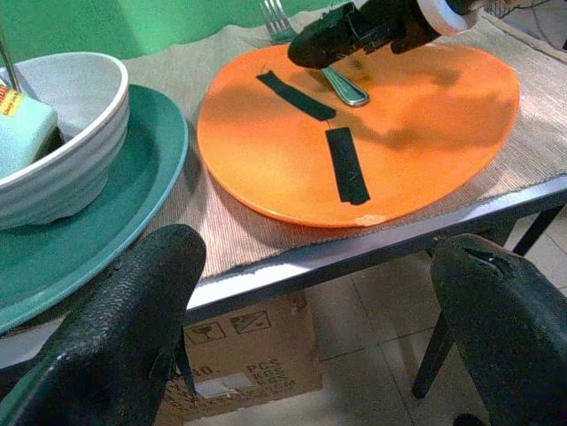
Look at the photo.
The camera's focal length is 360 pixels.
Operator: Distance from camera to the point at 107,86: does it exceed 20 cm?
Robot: yes
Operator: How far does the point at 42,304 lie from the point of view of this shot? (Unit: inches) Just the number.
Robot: 6.5
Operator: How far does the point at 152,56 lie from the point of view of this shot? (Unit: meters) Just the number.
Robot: 0.390
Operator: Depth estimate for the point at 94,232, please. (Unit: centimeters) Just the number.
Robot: 22.1
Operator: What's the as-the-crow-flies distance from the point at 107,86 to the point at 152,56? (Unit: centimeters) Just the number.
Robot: 16.5
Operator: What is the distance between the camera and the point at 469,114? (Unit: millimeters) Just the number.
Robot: 243
